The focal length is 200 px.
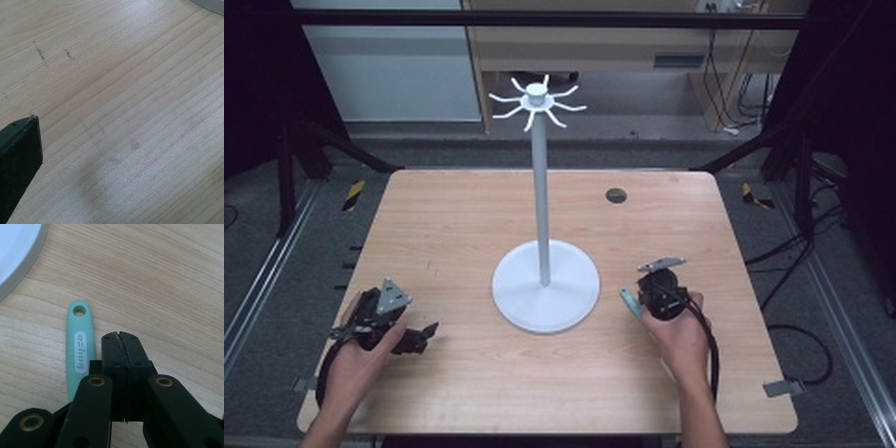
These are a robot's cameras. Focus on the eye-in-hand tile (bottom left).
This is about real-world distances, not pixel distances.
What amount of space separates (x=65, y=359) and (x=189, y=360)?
0.249 ft

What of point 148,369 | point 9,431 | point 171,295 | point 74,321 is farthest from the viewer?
point 171,295

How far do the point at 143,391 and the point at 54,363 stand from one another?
62 mm

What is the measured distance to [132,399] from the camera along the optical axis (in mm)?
78

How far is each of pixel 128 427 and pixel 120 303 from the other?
0.249 ft

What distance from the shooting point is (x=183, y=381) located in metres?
0.125

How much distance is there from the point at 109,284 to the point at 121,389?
8.4 cm

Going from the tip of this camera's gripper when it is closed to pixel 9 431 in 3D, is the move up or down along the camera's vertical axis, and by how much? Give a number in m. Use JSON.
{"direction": "down", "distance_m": 0.019}

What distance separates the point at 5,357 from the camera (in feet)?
0.383

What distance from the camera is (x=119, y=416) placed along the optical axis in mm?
80

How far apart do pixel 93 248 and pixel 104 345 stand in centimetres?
8.9

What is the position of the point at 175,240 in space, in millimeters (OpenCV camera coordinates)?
(49, -74, 159)

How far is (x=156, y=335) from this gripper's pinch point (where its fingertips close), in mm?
33

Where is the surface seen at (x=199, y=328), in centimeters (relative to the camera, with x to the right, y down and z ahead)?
(5.8, -0.5, 13.7)

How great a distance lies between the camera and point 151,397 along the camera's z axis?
0.227 feet

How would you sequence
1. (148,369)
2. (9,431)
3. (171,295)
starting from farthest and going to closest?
1. (171,295)
2. (148,369)
3. (9,431)

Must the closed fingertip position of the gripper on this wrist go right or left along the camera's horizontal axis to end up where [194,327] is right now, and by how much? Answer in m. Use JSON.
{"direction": "right", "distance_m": 0.052}

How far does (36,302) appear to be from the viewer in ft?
0.427

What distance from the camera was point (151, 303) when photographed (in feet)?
0.456

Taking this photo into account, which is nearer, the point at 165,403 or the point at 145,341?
the point at 165,403

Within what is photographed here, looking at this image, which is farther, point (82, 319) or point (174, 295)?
point (174, 295)

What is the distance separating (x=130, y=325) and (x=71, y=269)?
0.058 meters

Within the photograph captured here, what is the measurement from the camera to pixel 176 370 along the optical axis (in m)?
0.127

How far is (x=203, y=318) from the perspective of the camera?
14.0cm

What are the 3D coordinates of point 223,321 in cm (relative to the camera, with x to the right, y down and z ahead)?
(7.6, -1.0, 14.1)

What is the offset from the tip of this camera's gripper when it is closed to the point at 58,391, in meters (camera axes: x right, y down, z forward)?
(-0.034, 0.025, 0.002)

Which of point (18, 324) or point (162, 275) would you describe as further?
point (162, 275)
